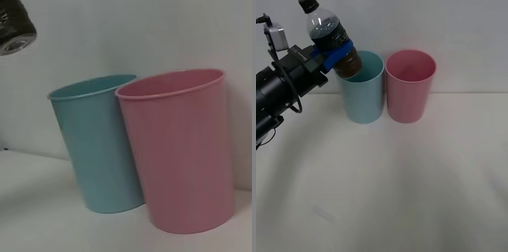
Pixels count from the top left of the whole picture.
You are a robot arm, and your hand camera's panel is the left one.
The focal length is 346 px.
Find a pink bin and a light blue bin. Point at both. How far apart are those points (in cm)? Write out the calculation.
Pink bin: at (183, 149), depth ≈ 46.9 cm
Light blue bin: at (99, 144), depth ≈ 56.9 cm
Gap in the image plane ≈ 13.2 cm
Depth gap = 56.9 - 46.9 = 10.0 cm
Distance = √(gap in the image plane² + depth gap²) = √(13.2² + 10.0²) = 16.6 cm
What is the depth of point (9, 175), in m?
0.908
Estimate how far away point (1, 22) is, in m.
0.359
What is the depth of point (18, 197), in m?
0.776
